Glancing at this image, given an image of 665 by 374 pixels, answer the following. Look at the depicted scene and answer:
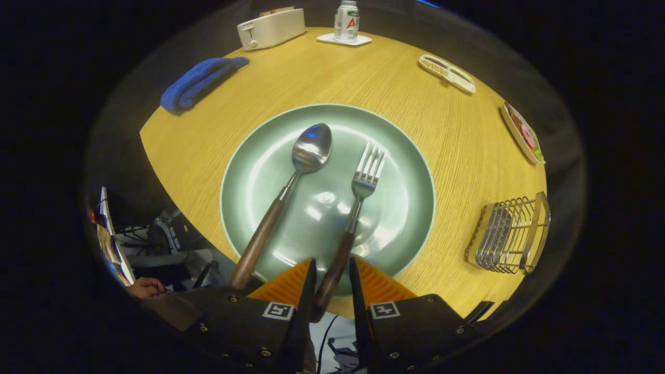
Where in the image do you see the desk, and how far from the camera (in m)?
[415,119], 0.198 m

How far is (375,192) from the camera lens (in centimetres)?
16.6

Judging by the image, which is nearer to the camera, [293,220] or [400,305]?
[400,305]

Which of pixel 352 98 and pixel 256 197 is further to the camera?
pixel 352 98

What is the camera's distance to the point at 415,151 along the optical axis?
0.520ft

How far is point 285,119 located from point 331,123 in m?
0.051

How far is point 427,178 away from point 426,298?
127 millimetres

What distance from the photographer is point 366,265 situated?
0.412 ft

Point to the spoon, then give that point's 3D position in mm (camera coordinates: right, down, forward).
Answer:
(291, 182), at (-43, -13, 155)

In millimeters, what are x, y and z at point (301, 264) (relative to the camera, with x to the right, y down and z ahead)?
(-30, 68, 130)

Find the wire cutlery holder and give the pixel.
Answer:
(508, 234)

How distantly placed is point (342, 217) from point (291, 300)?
9.9 cm

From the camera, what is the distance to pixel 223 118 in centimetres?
18.8

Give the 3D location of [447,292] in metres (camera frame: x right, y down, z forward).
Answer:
(0.147, 0.151, 0.152)

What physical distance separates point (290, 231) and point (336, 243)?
0.152 feet

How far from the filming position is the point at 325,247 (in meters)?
0.153

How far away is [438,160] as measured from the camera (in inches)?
7.33

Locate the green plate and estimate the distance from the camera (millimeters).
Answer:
(260, 156), 160 millimeters

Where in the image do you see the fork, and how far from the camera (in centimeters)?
(358, 197), 16.1 centimeters

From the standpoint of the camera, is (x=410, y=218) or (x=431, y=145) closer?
(x=410, y=218)

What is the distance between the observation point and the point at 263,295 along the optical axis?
7.7 cm

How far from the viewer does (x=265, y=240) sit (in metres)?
0.129
